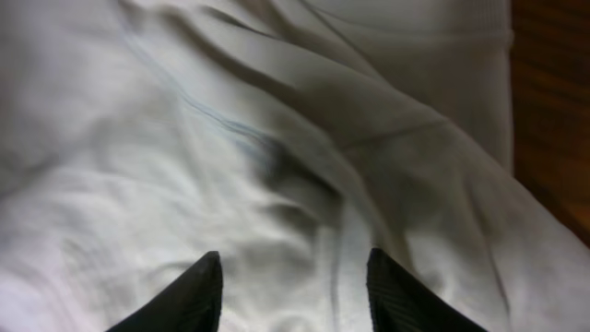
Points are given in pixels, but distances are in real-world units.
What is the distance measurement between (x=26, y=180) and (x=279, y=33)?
133mm

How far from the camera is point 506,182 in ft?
0.375

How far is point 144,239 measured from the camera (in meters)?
0.137

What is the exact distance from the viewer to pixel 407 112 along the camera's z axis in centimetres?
11.3

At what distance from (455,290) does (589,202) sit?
0.204 ft

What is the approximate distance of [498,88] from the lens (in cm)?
11.0

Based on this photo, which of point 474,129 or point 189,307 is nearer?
point 189,307

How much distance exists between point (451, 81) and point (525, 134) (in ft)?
0.115

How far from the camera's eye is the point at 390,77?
11.3 cm

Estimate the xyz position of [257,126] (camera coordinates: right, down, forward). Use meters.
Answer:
(-0.014, -0.015, 0.119)

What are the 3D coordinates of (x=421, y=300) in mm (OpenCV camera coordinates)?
(28, 29, 63)

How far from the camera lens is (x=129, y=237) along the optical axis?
13.7cm

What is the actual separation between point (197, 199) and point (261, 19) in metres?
0.078

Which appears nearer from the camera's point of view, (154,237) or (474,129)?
(474,129)

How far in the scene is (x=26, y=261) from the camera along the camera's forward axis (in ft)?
0.479

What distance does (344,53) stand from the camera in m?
0.112

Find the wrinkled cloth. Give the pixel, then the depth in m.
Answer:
(184, 166), 0.127 m

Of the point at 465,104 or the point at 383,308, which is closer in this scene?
the point at 383,308
